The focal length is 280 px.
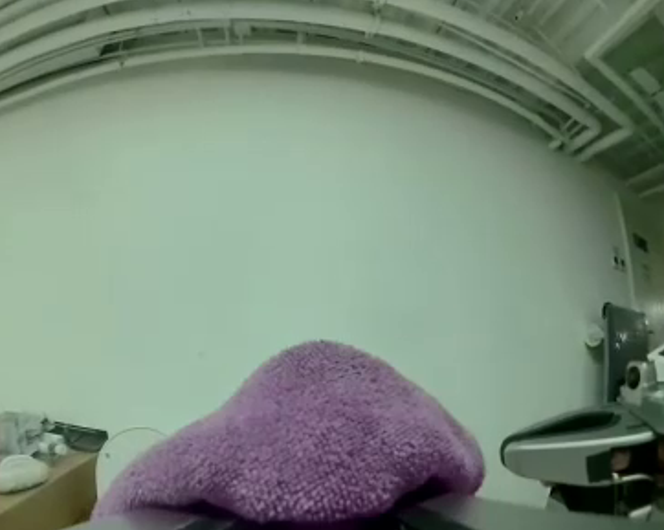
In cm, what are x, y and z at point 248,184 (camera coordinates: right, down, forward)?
(-33.7, -34.3, 113.6)

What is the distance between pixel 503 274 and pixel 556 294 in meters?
0.41

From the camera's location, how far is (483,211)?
4.369 feet

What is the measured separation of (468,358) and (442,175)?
868 millimetres

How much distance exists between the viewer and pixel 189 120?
3.887ft

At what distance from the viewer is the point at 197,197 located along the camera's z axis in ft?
3.55

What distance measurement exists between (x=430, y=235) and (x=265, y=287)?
0.74m

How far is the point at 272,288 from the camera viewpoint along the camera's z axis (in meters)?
1.03

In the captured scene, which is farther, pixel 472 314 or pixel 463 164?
pixel 463 164

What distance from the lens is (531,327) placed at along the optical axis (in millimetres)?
1219

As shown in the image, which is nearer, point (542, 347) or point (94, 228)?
point (94, 228)

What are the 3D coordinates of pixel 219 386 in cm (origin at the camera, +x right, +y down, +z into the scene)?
(-41.5, 43.1, 89.1)

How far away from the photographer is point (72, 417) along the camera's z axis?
726mm

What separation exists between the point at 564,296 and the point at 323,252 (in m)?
1.35

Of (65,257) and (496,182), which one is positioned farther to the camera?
(496,182)

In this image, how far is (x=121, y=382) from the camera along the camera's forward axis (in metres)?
0.82

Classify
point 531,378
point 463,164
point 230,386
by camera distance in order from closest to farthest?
point 230,386, point 531,378, point 463,164

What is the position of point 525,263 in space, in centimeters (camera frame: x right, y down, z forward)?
(99.2, -5.2, 131.0)

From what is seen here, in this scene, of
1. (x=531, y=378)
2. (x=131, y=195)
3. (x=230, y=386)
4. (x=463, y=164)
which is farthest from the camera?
(x=463, y=164)

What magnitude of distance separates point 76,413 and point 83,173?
107.4cm

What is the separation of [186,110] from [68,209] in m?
0.70

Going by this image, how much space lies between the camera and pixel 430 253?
1201 mm

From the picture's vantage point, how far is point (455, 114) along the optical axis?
1.49 metres
